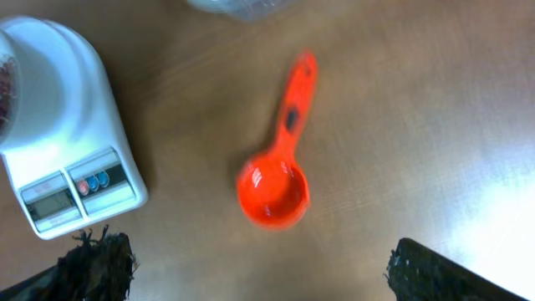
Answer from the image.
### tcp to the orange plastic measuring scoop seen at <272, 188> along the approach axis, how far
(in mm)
143 millimeters in the pointing direction.

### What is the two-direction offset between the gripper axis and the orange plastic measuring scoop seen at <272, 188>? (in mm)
Go 5 millimeters right and 66 millimeters down.

